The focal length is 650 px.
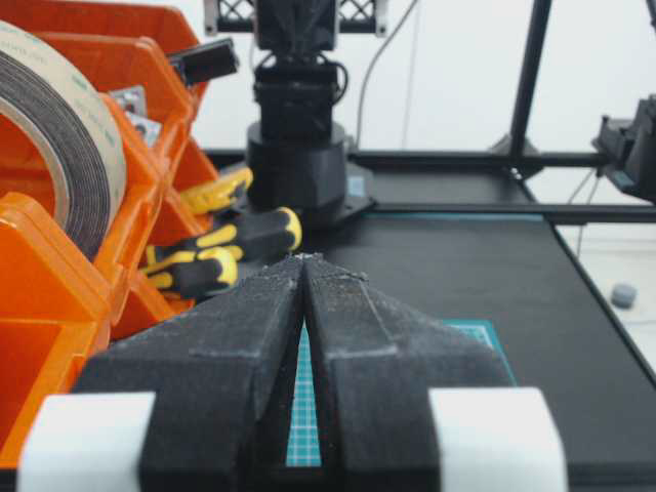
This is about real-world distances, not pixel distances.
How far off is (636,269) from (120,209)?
2.249 m

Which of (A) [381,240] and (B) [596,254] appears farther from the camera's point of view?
(B) [596,254]

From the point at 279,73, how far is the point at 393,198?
0.830 feet

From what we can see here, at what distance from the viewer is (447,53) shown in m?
1.810

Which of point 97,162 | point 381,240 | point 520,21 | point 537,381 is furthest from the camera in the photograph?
point 520,21

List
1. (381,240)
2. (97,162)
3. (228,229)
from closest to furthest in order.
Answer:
(97,162) < (228,229) < (381,240)

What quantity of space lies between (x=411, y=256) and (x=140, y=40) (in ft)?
1.425

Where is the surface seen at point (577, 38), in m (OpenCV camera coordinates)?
(0.718, -0.560, 1.783)

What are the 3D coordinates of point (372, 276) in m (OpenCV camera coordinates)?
(0.060, 0.036, 0.692)

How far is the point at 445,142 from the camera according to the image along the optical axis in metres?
1.963

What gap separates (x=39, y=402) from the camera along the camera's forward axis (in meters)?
0.177

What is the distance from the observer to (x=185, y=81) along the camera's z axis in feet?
1.339

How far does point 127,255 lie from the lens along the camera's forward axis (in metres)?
0.262

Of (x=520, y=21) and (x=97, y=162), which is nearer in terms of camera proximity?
(x=97, y=162)

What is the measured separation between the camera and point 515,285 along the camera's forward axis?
687 millimetres

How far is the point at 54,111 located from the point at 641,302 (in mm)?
2122

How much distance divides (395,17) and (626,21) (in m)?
0.636

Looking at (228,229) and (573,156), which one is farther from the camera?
(573,156)

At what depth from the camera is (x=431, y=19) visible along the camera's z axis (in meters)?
1.759

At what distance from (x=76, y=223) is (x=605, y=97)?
1928 mm

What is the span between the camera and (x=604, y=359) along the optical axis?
591 mm

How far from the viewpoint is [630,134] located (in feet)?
2.954

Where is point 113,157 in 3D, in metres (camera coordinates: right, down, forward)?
(-0.078, -0.033, 0.251)
